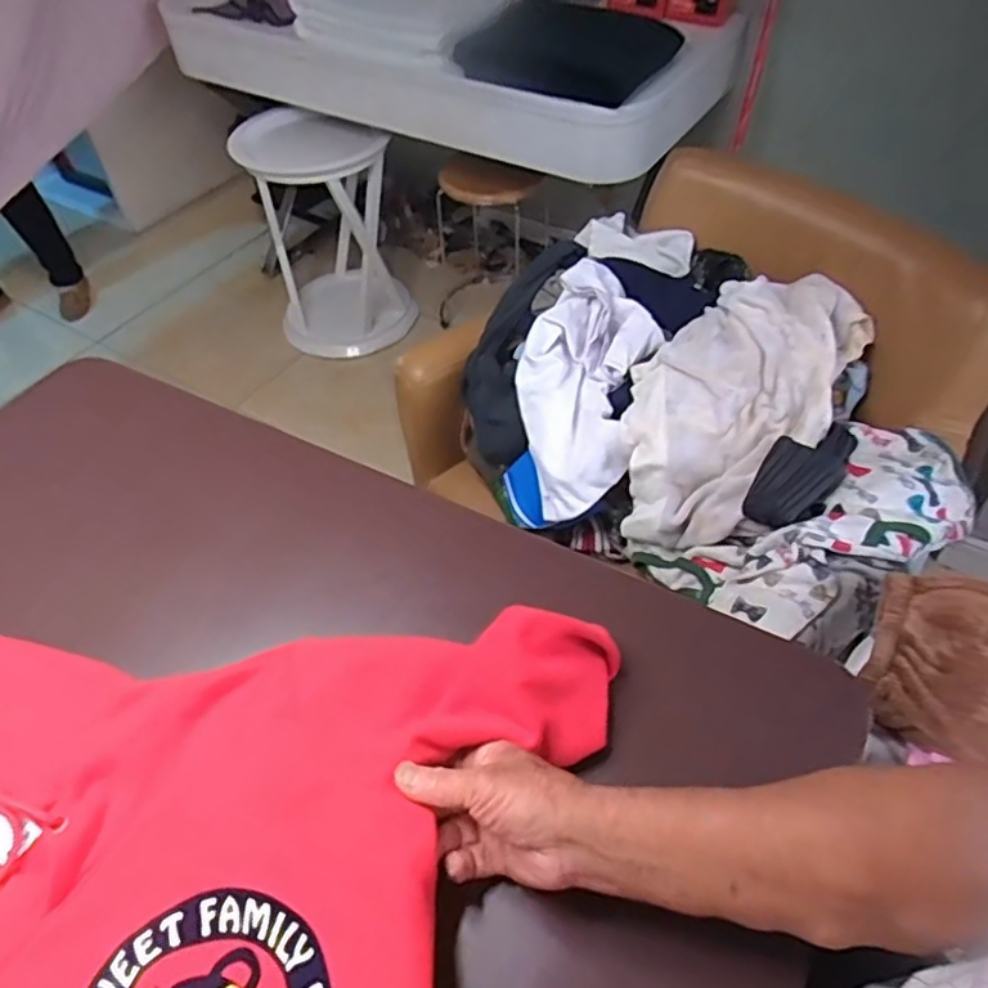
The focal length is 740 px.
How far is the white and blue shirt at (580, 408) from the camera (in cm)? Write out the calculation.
Opposite edges: (605, 265), (528, 528)
Real span ≈ 37.3 cm
Span in pixels = √((605 − 528)² + (528 − 265)²) = 274 px
Distance from the camera = focal length × real span ÷ span in pixels = 740 × 37.3 ÷ 274 = 100.7 cm
